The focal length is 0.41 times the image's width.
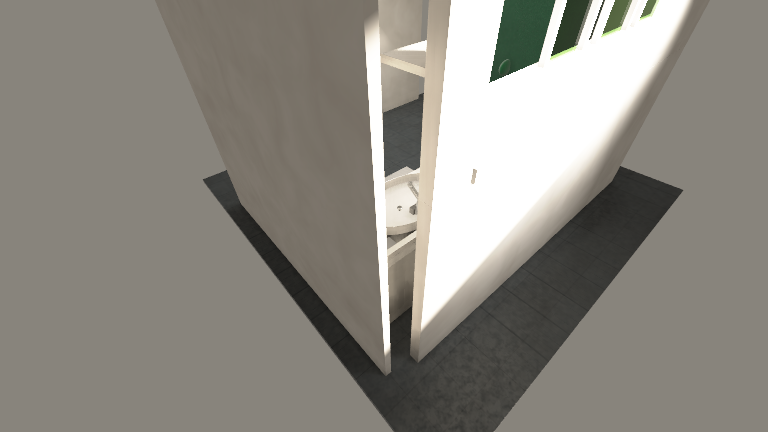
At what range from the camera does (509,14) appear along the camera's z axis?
3479 mm

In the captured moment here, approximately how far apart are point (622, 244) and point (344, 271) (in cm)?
275.8

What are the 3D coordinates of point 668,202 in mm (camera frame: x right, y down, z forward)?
(3061, -145, 3492)

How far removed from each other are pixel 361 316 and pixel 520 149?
4.331 feet

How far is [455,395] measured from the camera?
84.14 inches

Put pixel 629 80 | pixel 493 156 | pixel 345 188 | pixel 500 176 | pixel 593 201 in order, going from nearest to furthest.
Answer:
pixel 345 188 → pixel 493 156 → pixel 500 176 → pixel 629 80 → pixel 593 201

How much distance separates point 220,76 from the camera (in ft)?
6.509

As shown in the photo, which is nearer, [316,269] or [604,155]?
[316,269]

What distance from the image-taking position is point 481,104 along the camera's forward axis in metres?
1.189

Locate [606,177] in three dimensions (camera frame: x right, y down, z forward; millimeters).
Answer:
(2375, -411, 3465)

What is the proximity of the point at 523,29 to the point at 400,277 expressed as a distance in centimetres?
301.2

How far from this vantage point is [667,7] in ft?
6.661

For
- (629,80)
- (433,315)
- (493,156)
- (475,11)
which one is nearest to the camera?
(475,11)

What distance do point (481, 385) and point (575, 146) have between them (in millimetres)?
1730

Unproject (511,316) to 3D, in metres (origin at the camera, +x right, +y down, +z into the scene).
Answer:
(1.001, 0.789, 2.549)

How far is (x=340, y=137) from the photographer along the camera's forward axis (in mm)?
1169

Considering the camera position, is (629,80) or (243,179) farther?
(243,179)

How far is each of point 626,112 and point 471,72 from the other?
7.693 ft

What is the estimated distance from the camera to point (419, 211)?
4.630 feet

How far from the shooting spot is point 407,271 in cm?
226.0

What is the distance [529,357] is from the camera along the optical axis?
7.570 feet

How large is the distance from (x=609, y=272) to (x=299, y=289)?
2700 millimetres
